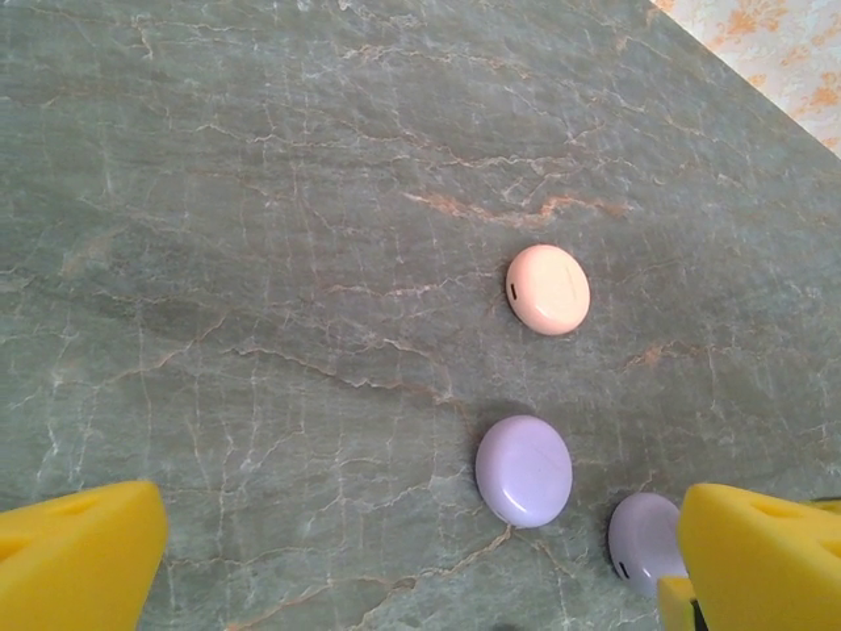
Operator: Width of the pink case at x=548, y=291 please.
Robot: The real width of the pink case at x=548, y=291 is roughly 50 mm.
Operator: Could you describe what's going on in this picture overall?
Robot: A gripper with yellow fingers hovers over a grey-green, stone-look surface. Small rounded cases, one pale pink and two lilac, lie on it towards the right. A bit of a cream and orange patterned surface shows in the top right corner.
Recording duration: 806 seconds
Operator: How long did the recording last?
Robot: 806 seconds
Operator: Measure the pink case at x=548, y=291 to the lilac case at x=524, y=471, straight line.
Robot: The actual distance between the pink case at x=548, y=291 and the lilac case at x=524, y=471 is close to 92 mm.
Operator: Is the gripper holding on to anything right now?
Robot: No, nothing between its fingers
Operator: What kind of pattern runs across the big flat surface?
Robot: It has a marble-like pattern of pale and rusty veins over grey-green.
